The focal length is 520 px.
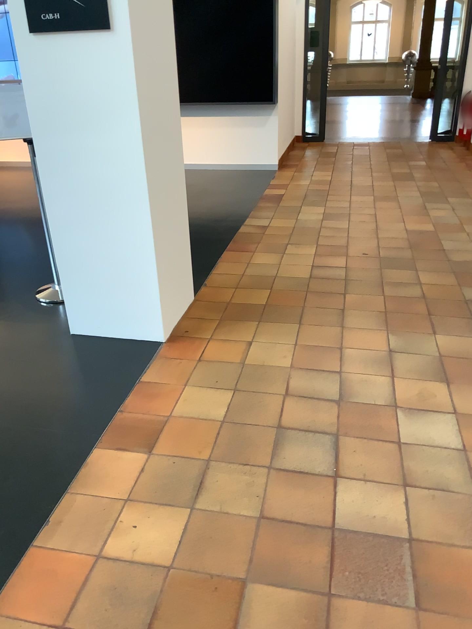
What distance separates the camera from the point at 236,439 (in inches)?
87.0

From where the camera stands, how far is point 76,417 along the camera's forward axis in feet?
7.80

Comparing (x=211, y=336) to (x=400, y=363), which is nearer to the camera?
(x=400, y=363)

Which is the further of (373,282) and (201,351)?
(373,282)

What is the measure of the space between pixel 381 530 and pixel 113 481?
999 millimetres

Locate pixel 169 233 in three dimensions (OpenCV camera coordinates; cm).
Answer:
(-37, -42, 296)

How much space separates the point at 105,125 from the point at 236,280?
1577mm

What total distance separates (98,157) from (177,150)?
52 centimetres

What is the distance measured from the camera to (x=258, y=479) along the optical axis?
200 cm

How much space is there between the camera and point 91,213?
2748 mm

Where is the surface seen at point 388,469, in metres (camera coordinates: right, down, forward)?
(0.59, 0.63, 2.02)

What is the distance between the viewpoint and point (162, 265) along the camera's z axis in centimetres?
289

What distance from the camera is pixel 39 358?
2869 mm

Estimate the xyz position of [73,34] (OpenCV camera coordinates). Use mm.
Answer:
(-728, -1235, 2357)

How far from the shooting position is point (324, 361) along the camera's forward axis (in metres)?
2.75

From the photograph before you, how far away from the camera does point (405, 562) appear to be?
1.65m

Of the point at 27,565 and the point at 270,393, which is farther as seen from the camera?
the point at 270,393

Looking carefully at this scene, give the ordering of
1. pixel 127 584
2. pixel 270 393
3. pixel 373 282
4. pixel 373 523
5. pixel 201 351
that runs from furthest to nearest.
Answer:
pixel 373 282
pixel 201 351
pixel 270 393
pixel 373 523
pixel 127 584

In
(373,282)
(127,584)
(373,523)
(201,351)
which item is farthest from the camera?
(373,282)

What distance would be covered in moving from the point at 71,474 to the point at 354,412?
123cm

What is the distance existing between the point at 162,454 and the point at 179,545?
0.46 metres

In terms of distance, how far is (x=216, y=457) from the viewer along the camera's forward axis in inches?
83.4

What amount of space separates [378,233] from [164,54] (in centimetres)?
258
